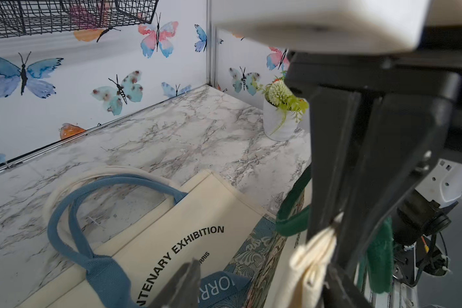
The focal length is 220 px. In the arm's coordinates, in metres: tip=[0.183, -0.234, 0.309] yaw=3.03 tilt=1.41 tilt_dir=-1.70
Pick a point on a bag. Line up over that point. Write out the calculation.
Bag: at (212, 219)
Spot straight below the gripper: below the image
Offset right in the image ~ -0.050 m
Offset up in the image ~ 0.225 m
Image right, in the arm's axes = (cos(yaw), sin(yaw)) = (cos(3.03), sin(3.03)) = (-0.994, 0.111)
Image up, in the arm's axes = (-sin(yaw), cos(yaw)) = (-0.111, -0.994)
Move = offset right * image right + offset up * image up = -0.050 * (-0.994, 0.111) + 0.225 * (-0.111, -0.994) = (0.025, -0.229) m
Goal = tip + move = (0.183, -0.234) + (0.025, -0.229) = (0.208, -0.463) m
Length of the move = sqrt(0.025**2 + (-0.229)**2) = 0.230 m
Already lined up (within 0.02 m)? 0.230 >= 0.02, so no
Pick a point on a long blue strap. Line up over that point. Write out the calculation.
Long blue strap: at (107, 278)
Spot straight below the gripper: below the image
Offset right in the image ~ -0.182 m
Offset up in the image ~ 0.103 m
Image right, in the arm's axes = (cos(yaw), sin(yaw)) = (cos(3.03), sin(3.03)) = (-0.994, 0.111)
Image up, in the arm's axes = (-sin(yaw), cos(yaw)) = (-0.111, -0.994)
Move = offset right * image right + offset up * image up = -0.182 * (-0.994, 0.111) + 0.103 * (-0.111, -0.994) = (0.169, -0.123) m
Goal = tip + move = (0.183, -0.234) + (0.169, -0.123) = (0.352, -0.357) m
Length of the move = sqrt(0.169**2 + (-0.123)**2) = 0.209 m
Already lined up (within 0.02 m)? 0.209 >= 0.02, so no
